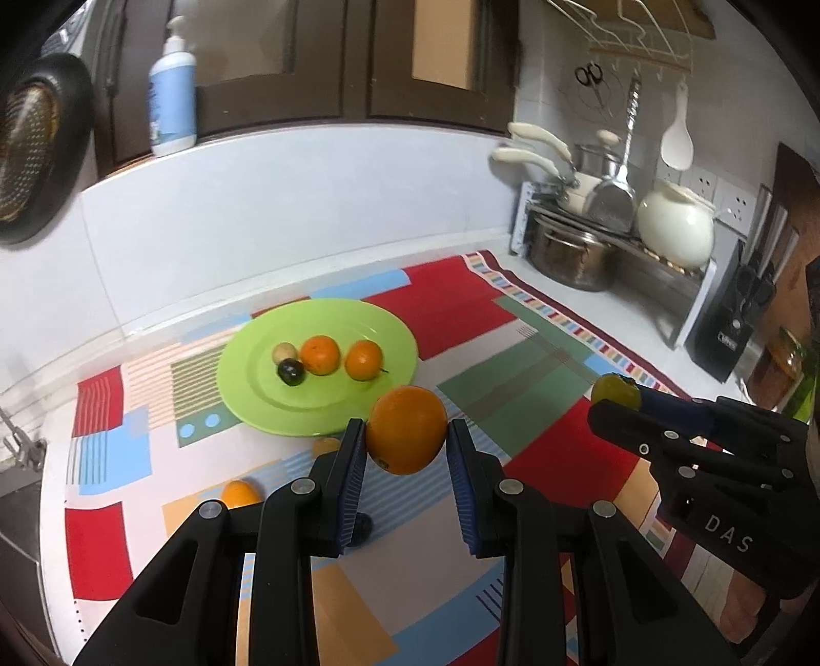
Q1. Can you estimate how wide the small orange fruit at (363, 361) actually is? Use a full sentence.
A1. A grasp on the small orange fruit at (363, 361) requires a jaw opening of about 3.7 centimeters.

